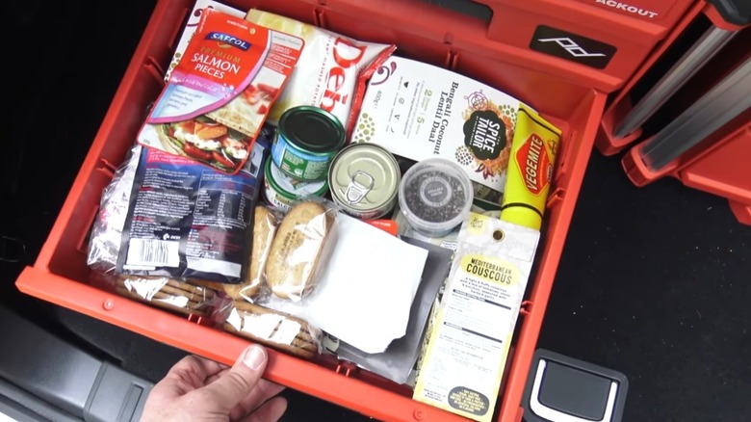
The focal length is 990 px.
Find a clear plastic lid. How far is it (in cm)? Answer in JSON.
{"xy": [435, 196], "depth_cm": 91.1}
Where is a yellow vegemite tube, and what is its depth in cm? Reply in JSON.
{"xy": [530, 170], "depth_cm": 93.4}
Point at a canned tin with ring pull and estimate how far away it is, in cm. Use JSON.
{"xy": [364, 180], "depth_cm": 90.4}
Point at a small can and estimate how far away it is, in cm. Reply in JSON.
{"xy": [307, 143], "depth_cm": 88.5}
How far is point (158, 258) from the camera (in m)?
0.893
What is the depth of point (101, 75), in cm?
115.1
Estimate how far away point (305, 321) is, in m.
0.900
